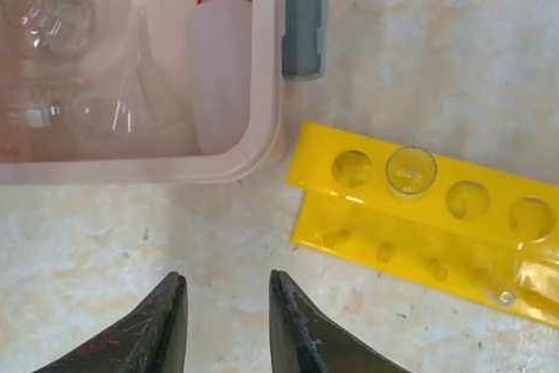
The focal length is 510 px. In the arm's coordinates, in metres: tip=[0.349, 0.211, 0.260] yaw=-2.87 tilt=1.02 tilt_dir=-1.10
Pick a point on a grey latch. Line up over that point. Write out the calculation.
Grey latch: at (306, 2)
Going straight down, the gripper lands at: (333, 276)
Offset right in the image ≈ 0.005 m, ignoring height (the point only appears left of the landing spot because of the viewpoint)
Offset up in the image ≈ 0.141 m
Image right, in the arm's axes = (cos(yaw), sin(yaw)) = (cos(-2.87), sin(-2.87)) = (-0.963, -0.268)
Image up, in the arm's axes = (-sin(yaw), cos(yaw)) = (0.268, -0.963)
Move = offset right × image right + offset up × image up = 0.005 × (-0.963, -0.268) + 0.141 × (0.268, -0.963) = (0.033, -0.137) m
Goal = tip + move = (0.349, 0.211) + (0.033, -0.137) = (0.382, 0.074) m
Distance to move = √(0.033² + (-0.137)²) = 0.141 m
Lined up already (within 0.02 m)? 0.141 ≥ 0.02, so no
